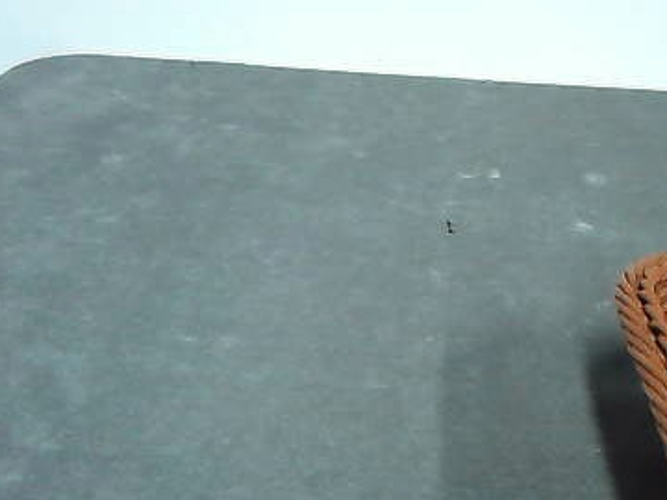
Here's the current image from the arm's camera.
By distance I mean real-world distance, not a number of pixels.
range the spot at column 302, row 121 to the spot at column 343, row 30: 12.6cm
distance camera to the spot at column 302, row 121: 63.5cm
the spot at column 343, row 30 depth from viewpoint: 72.1cm
the spot at column 449, row 282 to the spot at column 162, row 387 dist: 15.4cm
distance between the spot at column 551, row 158 and the spot at column 147, row 175: 26.6cm
